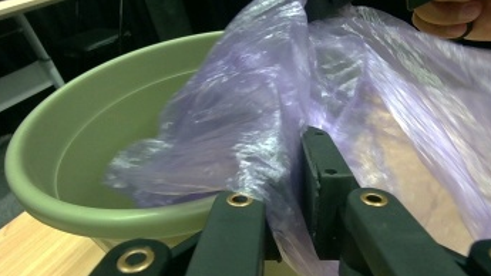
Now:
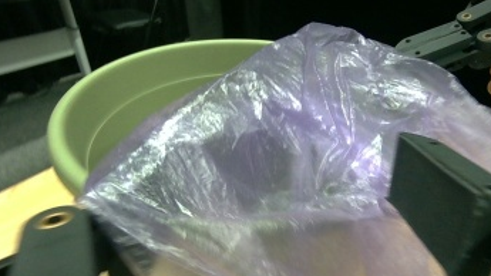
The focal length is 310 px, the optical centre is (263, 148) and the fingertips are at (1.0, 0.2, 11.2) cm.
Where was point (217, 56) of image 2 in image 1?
[174, 55]
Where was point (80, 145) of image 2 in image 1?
[42, 171]
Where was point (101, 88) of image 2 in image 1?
[63, 108]
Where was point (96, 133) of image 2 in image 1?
[61, 157]
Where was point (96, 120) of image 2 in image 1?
[57, 143]
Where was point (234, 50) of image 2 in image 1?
[190, 47]
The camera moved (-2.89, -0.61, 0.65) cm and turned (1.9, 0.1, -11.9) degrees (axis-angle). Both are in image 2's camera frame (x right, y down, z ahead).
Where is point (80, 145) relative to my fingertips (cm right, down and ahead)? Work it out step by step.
Match in image 1: (42, 171)
Lens distortion: small
With the camera's turn undone = (42, 171) rotated by (-1.9, -0.1, 11.9) degrees = (40, 135)
Shift in x = 40 − 80 = -40 px
Pixels from centre = 40 − 263 = -223 px
Depth = (focal length × move right − pixels from centre × move ahead) / shift = (310 × (-2.89) − (-223) × 0.65) / (-40) = (-895.9 − (-144.95)) / (-40) = -750.95 / (-40) = 18.8 cm
Right of the camera = (x − centre x) × depth / focal length = (80 − 263) × 18.8 / 310 = -11.1 cm
Down from the camera = (y − centre y) × depth / focal length = (145 − 148) × 18.8 / 310 = -0.2 cm
From the fingertips = (right, down, depth) − fingertips = (-11.1, -0.2, 18.8) − (1.0, 0.2, 11.2) = (-12.1, -0.4, 7.6) cm
Between the fingers? no
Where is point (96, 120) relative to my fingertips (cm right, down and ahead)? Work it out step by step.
Match in image 1: (57, 143)
Lens distortion: small
With the camera's turn undone = (57, 143) rotated by (-1.9, -0.1, 11.9) degrees = (61, 111)
Shift in x = 61 − 96 = -35 px
Pixels from centre = 61 − 263 = -202 px
Depth = (focal length × move right − pixels from centre × move ahead) / shift = (310 × (-2.89) − (-202) × 0.65) / (-35) = (-895.9 − (-131.3)) / (-35) = -764.6 / (-35) = 21.8 cm
Right of the camera = (x − centre x) × depth / focal length = (96 − 263) × 21.8 / 310 = -11.7 cm
Down from the camera = (y − centre y) × depth / focal length = (120 − 148) × 21.8 / 310 = -2.0 cm
From the fingertips = (right, down, depth) − fingertips = (-11.7, -2.0, 21.8) − (1.0, 0.2, 11.2) = (-12.7, -2.2, 10.6) cm
Between the fingers? no
